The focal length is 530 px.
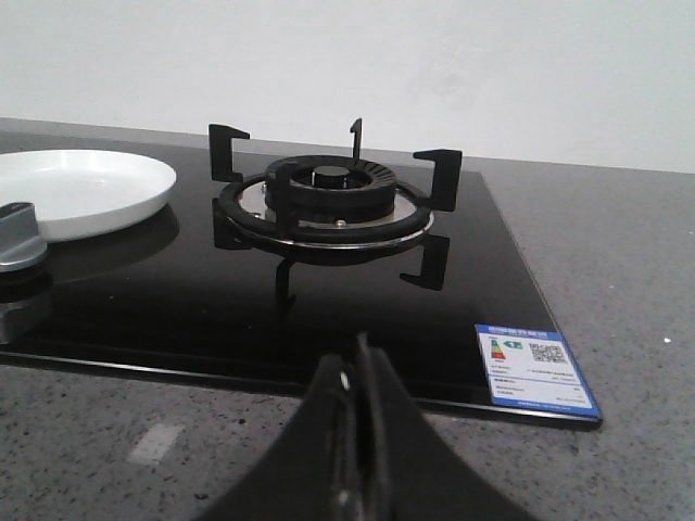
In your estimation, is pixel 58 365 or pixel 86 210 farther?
pixel 86 210

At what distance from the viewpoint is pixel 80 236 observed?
36.0 cm

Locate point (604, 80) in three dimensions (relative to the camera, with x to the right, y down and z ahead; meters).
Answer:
(0.313, -0.201, 0.649)

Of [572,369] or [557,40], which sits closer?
[572,369]

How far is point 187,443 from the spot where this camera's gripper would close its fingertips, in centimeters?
12.4

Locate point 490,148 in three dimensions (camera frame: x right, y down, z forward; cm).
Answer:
(19.0, -13.0, 69.9)

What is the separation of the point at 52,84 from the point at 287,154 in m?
0.345

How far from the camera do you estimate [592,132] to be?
2.222ft

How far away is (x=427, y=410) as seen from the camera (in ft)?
0.774

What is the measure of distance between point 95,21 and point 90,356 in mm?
582

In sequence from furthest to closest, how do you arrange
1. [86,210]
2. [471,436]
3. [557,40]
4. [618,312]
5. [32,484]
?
1. [557,40]
2. [86,210]
3. [618,312]
4. [471,436]
5. [32,484]

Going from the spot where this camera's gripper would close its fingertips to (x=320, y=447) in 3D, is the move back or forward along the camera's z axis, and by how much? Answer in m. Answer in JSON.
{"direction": "back", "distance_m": 0.039}

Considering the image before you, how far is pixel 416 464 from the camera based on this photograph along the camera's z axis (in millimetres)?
73

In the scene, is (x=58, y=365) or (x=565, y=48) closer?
(x=58, y=365)

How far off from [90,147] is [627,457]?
1.929 ft

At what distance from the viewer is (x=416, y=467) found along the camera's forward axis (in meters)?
0.072

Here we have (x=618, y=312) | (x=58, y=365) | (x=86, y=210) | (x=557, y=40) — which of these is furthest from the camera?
(x=557, y=40)

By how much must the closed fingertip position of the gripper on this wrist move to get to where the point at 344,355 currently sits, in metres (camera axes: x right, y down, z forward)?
(-0.003, 0.021, 0.145)

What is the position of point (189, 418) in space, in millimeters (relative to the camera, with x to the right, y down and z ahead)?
(-65, 71, 225)

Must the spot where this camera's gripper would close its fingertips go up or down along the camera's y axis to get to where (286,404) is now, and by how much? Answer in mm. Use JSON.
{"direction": "down", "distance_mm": 37}

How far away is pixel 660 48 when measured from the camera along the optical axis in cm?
62.6

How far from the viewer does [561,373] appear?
0.259 m

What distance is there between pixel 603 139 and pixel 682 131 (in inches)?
3.63

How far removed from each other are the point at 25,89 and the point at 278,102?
349mm

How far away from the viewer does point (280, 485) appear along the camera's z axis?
0.224ft

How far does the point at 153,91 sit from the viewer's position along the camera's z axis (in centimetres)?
71.3

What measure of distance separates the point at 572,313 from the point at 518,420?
0.403ft
